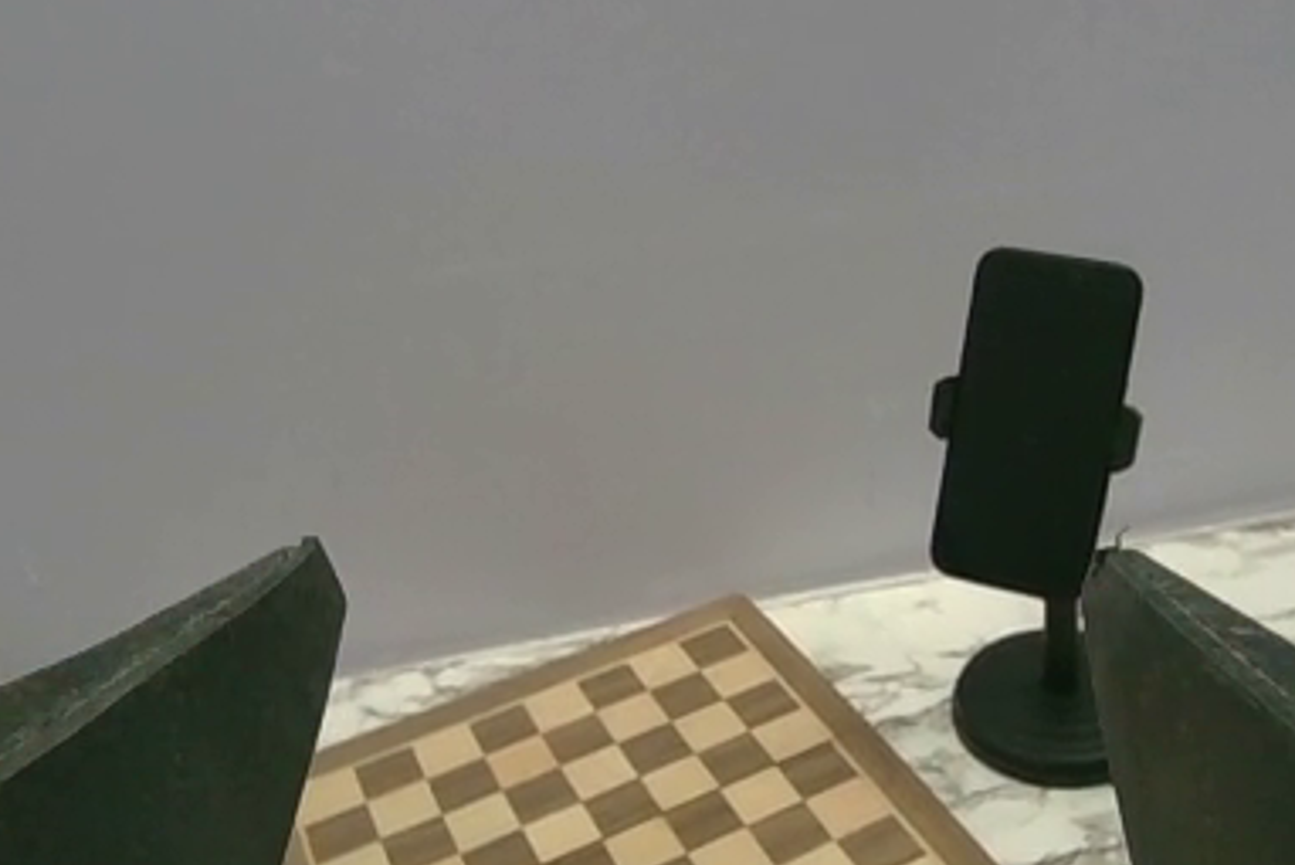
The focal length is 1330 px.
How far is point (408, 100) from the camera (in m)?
0.660
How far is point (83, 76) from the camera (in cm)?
63.1
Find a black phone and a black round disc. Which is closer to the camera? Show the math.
Black phone: pixel (1032, 418), depth ~ 56.1 cm
Black round disc: pixel (1032, 731), depth ~ 66.9 cm
Comparison: 56.1 < 66.9
Closer: black phone
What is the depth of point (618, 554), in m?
0.794
